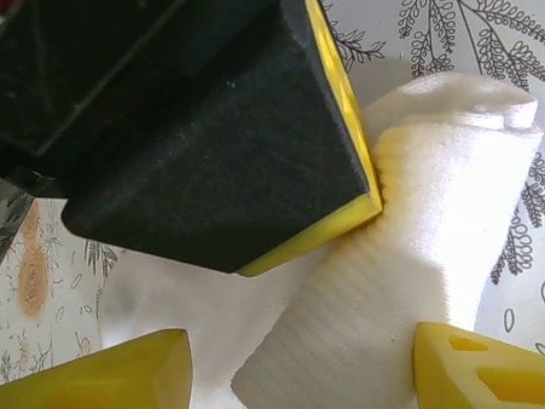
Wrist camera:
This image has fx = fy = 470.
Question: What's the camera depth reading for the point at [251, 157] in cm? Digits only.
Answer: 7.6

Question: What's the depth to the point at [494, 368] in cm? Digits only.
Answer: 7.1

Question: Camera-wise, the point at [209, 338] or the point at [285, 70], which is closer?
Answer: point at [285, 70]

